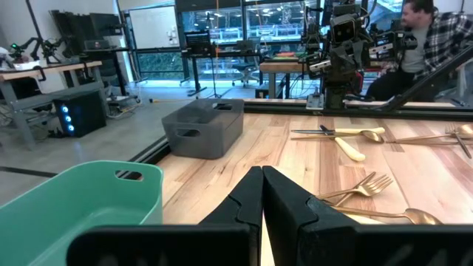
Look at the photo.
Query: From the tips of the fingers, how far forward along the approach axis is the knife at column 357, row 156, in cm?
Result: 33.8
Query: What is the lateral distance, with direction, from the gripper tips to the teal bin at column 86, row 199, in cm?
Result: left: 22.8
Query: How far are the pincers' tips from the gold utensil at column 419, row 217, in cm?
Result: 31.6
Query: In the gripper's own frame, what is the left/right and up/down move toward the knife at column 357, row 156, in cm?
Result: right: 22.5 and down: 14.6
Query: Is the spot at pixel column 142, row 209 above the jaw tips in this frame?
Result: no
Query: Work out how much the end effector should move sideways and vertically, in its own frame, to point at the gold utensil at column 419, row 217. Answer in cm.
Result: right: 22.6 and down: 15.2
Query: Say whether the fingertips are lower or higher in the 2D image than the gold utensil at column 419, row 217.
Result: higher
